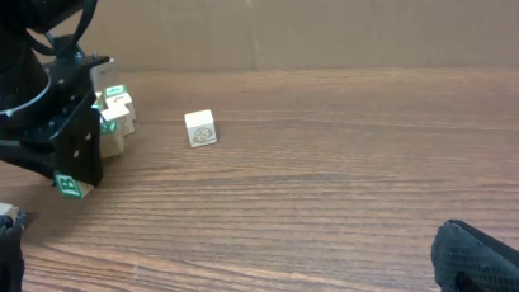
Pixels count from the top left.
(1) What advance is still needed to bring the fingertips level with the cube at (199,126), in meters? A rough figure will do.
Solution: The cube at (199,126) is 0.33 meters ahead.
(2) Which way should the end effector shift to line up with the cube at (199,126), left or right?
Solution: Easy: left.
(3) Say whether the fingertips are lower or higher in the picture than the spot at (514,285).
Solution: In the picture, the fingertips appear higher than the spot at (514,285).
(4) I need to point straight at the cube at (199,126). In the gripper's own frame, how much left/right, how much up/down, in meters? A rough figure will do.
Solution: You'd move 0.04 meters left and 0.16 meters down.
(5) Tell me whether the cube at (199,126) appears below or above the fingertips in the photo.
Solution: The cube at (199,126) appears above the fingertips in the photo.
